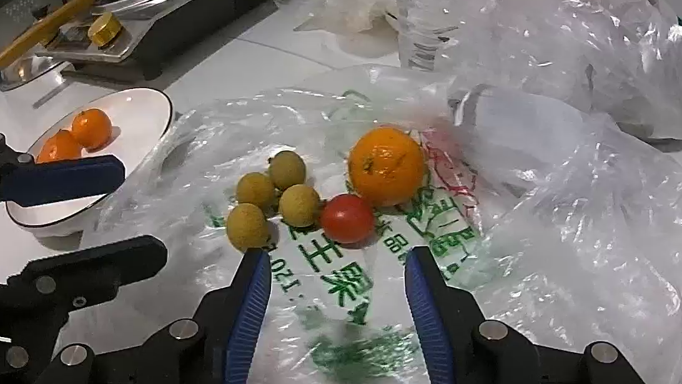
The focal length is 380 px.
- How much is the width of the red tomato? Report lengths in millimetres.
- ~30 millimetres.
- Camera distance of the flat printed plastic bag? Report lengths in millimetres.
- ~190 millimetres.
- The flat printed plastic bag at (343, 291) from the white plate at (143, 116), distance? Report lengths in millimetres.
- ~249 millimetres.
- So how far is the red tomato at (348, 219) from the stove at (197, 15)? Report lengths in millimetres.
- ~357 millimetres.
